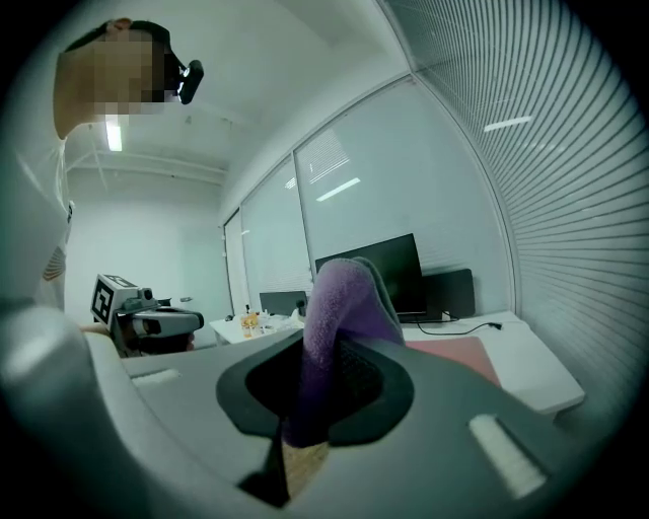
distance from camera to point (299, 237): 1.43 meters
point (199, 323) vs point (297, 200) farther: Point (297, 200)
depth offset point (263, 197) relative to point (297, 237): 0.42 meters
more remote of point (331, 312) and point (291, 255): Point (291, 255)
